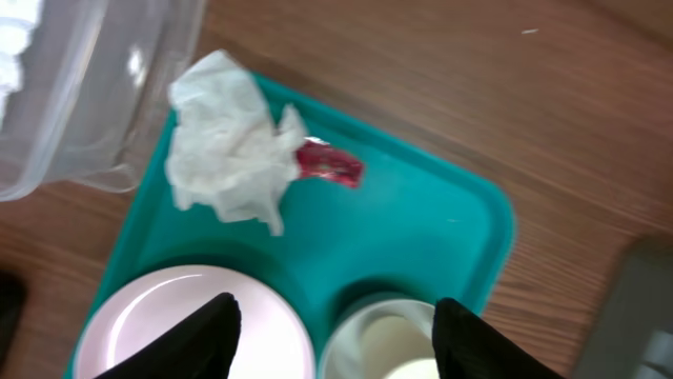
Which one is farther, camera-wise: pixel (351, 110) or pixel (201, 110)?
pixel (351, 110)
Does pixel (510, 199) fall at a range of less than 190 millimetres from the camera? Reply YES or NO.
NO
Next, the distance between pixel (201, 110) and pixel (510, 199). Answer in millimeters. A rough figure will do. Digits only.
273
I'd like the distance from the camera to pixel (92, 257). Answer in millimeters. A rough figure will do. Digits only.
281
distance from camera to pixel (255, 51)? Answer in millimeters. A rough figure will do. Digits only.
277
